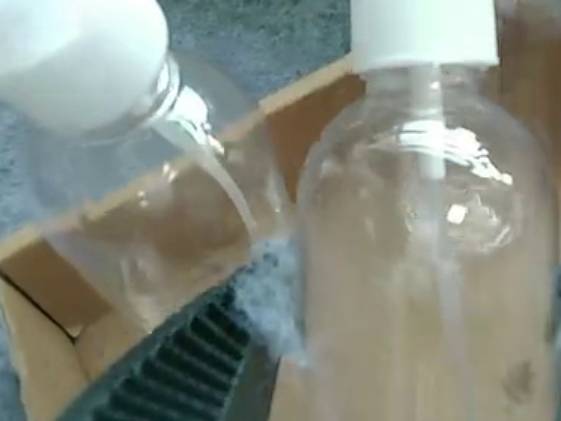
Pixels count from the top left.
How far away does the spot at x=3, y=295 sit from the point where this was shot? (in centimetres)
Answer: Approx. 15.6 centimetres
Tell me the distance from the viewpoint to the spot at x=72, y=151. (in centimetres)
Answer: Approx. 10.2 centimetres
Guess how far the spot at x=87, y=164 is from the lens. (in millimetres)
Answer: Approx. 103 millimetres
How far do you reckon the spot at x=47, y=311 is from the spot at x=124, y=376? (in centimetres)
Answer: Approx. 9.2 centimetres
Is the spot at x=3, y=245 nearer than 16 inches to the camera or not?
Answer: Yes
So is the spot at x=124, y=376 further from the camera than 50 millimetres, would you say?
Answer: Yes
